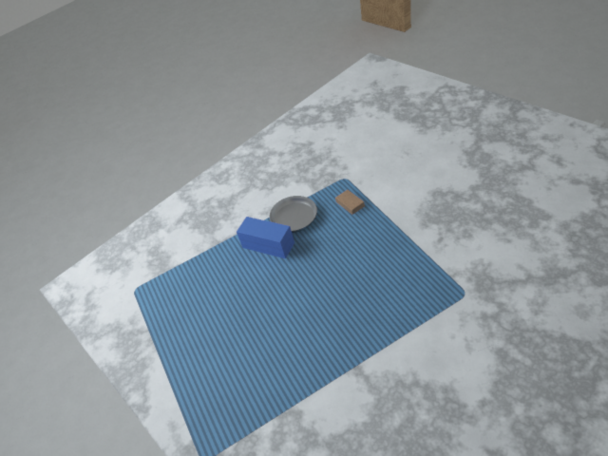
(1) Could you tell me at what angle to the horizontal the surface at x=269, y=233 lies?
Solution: approximately 0 degrees
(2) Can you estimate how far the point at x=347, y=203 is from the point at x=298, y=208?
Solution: approximately 4.0 inches
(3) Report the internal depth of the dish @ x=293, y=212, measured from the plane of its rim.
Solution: approximately 0.5 inches
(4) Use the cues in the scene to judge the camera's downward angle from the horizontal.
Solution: approximately 47 degrees
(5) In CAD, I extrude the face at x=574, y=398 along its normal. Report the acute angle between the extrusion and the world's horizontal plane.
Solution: approximately 90 degrees
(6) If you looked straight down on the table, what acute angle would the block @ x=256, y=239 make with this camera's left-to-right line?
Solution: approximately 24 degrees
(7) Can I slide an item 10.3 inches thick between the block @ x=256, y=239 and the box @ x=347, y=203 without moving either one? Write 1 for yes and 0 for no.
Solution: 0
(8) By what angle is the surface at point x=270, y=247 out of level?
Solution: approximately 90 degrees
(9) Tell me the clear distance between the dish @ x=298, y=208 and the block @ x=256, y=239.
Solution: approximately 0.4 inches
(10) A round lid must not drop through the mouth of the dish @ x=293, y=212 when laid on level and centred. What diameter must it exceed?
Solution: approximately 3.7 inches
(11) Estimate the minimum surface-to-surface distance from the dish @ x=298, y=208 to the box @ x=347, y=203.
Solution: approximately 1.7 inches
